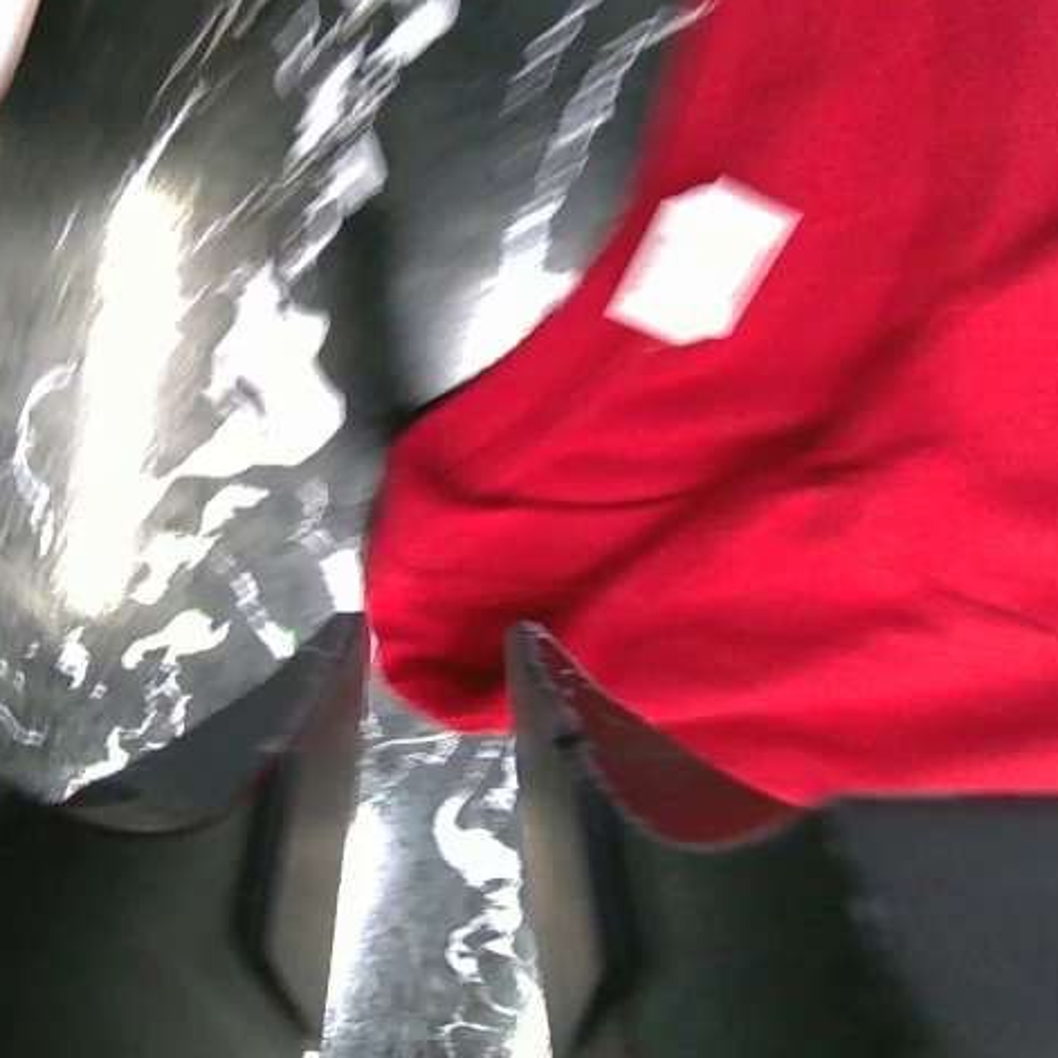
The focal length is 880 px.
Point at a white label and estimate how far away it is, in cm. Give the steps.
Pixel: (710, 243)
Endpoints: (665, 339), (742, 184)
Apparent size = √((742 - 665)² + (339 - 184)²) = 173 px
True size ≈ 3.3 cm
Depth = focal length × true size / apparent size = 880 × 3.3 / 173 = 16.8 cm
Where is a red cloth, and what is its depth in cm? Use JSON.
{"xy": [845, 535], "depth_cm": 19.8}
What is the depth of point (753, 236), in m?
0.174
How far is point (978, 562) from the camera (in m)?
0.204
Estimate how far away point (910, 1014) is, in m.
0.032
